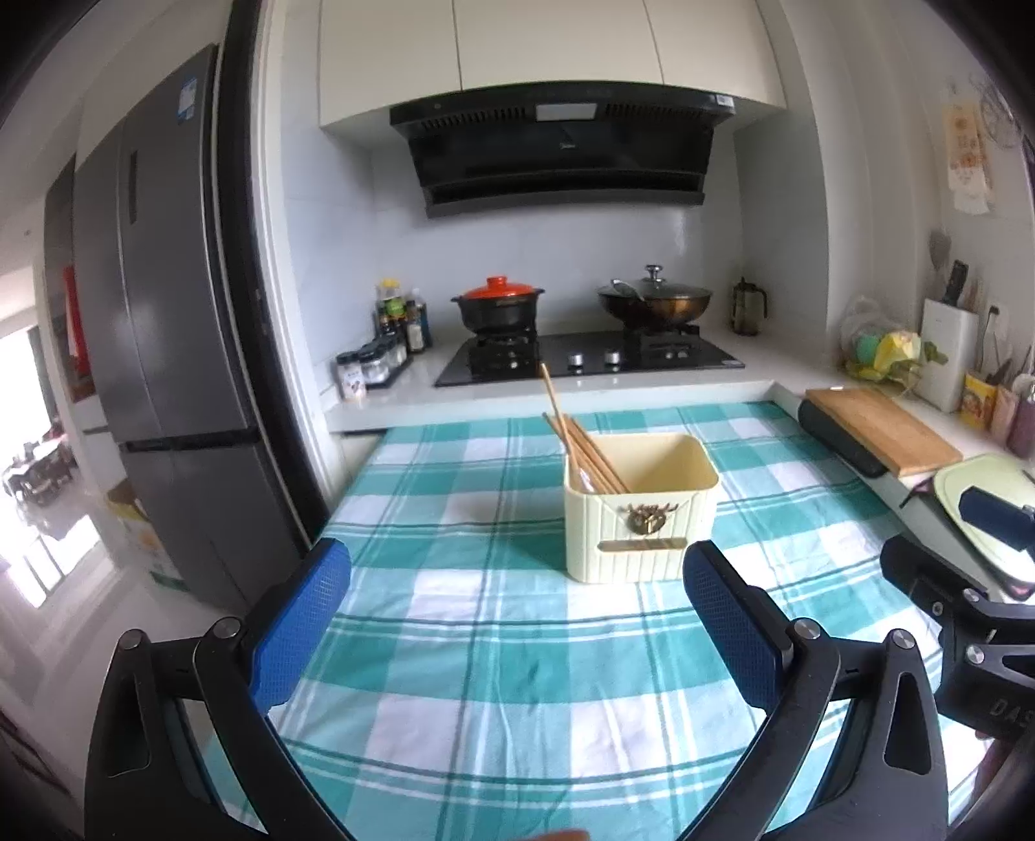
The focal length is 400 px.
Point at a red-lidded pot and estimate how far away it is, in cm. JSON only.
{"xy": [501, 308], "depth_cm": 97.8}
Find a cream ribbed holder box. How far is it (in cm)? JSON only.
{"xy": [638, 535], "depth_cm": 38.4}
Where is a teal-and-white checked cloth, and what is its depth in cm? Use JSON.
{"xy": [476, 693], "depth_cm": 31.0}
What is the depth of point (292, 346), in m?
0.725
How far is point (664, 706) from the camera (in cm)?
27.2
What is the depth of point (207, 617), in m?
1.178
